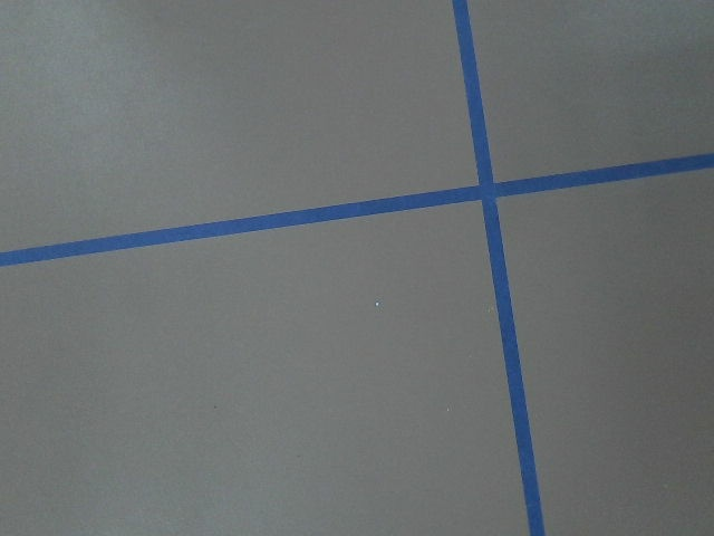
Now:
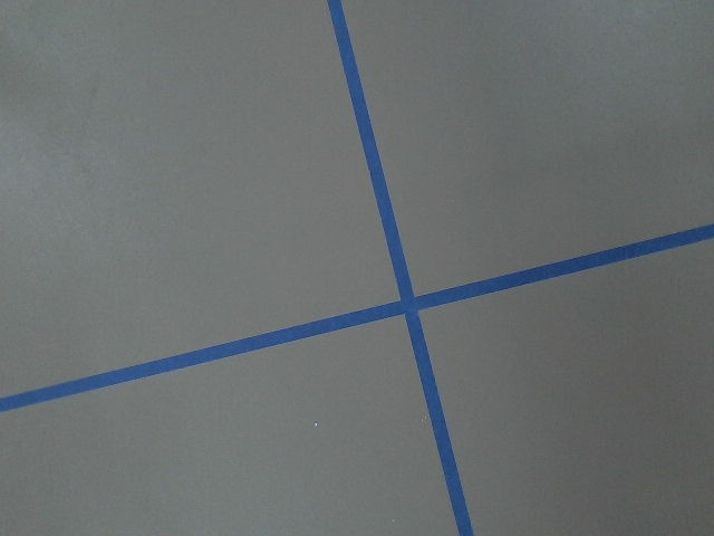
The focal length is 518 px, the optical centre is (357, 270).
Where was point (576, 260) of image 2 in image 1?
[667, 161]
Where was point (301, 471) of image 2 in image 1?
[357, 350]
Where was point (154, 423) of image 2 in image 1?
[208, 287]
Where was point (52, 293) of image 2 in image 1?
[113, 141]
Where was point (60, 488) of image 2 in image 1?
[104, 344]
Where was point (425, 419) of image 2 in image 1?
[492, 309]
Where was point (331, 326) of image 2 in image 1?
[404, 205]
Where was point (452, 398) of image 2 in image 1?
[522, 290]
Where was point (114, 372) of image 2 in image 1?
[171, 230]
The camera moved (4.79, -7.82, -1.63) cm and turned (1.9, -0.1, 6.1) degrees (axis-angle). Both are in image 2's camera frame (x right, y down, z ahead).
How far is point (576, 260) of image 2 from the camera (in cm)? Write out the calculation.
Same point in image 1: (667, 161)
Lens distortion: small
Without the rotation = (667, 161) rotated by (-1.9, 0.1, -6.1) degrees = (654, 147)
Shift in y = 147 - 260 = -113 px
Pixels from centre = 147 - 270 = -123 px
Depth = (focal length * move down - pixels from centre * move ahead) / shift = (518 * (-7.82) - (-123) * (-1.63)) / (-113) = (-4050.76 - 200.49) / (-113) = -4251.25 / (-113) = 37.6 cm
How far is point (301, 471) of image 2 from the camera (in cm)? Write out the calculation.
Same point in image 1: (357, 350)
Lens distortion: small
Without the rotation = (357, 350) rotated by (-1.9, 0.1, -6.1) degrees = (367, 367)
Shift in y = 367 - 471 = -104 px
Pixels from centre = 367 - 270 = 97 px
Depth = (focal length * move down - pixels from centre * move ahead) / shift = (518 * (-7.82) - 97 * (-1.63)) / (-104) = (-4050.76 - (-158.11)) / (-104) = -3892.65 / (-104) = 37.4 cm
